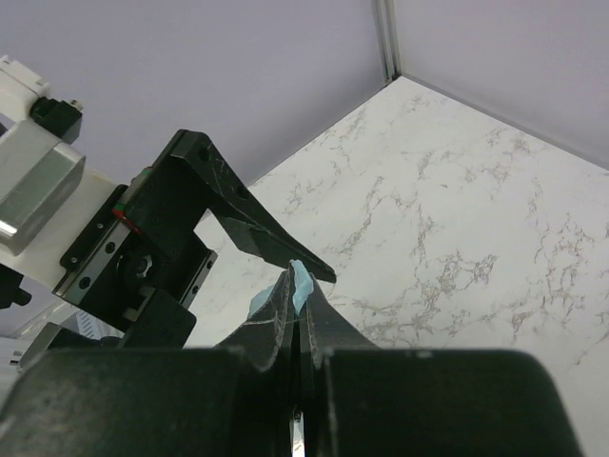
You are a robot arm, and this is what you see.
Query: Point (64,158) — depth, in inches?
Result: 5.4 in
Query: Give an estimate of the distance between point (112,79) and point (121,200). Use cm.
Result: 50.0 cm
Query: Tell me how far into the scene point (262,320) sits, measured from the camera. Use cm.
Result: 9.5 cm
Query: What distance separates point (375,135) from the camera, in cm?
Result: 74.4 cm
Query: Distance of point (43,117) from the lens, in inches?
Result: 5.4 in
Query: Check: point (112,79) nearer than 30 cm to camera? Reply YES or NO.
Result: NO
